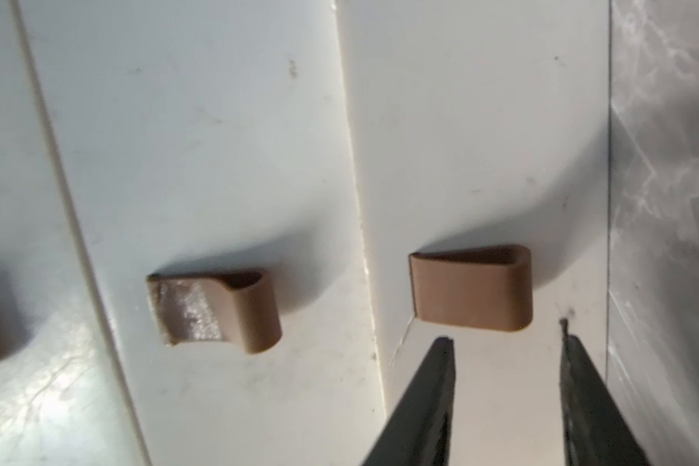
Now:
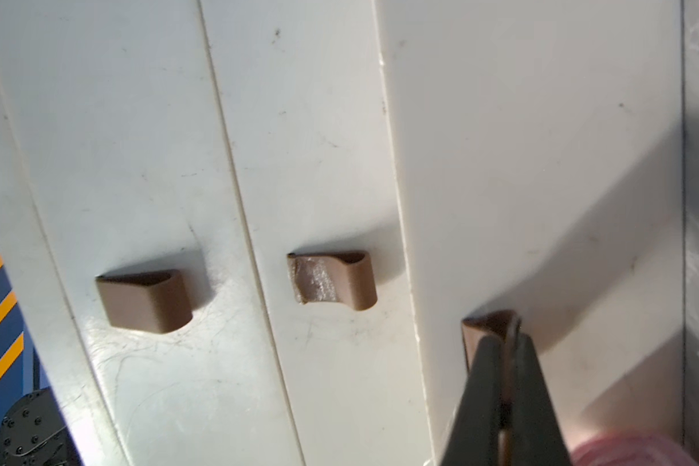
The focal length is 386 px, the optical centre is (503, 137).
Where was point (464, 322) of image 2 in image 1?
moved
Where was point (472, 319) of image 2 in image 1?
moved
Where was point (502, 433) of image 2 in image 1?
on the gripper
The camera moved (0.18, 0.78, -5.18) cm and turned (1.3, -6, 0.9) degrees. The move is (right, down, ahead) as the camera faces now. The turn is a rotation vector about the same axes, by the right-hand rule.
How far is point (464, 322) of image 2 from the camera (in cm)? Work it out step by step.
Same point in image 1: it moved, so can't triangulate
Depth by eye ≈ 10.1 cm
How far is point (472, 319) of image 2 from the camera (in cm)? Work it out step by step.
Same point in image 1: it moved, so can't triangulate
Depth by eye ≈ 10.2 cm
